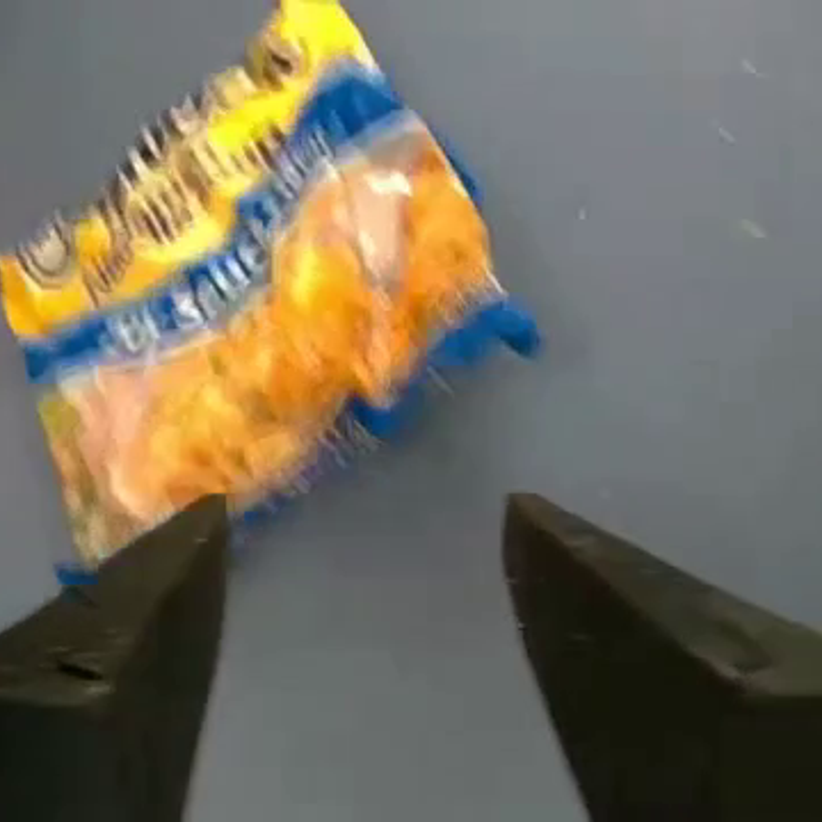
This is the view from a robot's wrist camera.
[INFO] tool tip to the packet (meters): 0.07
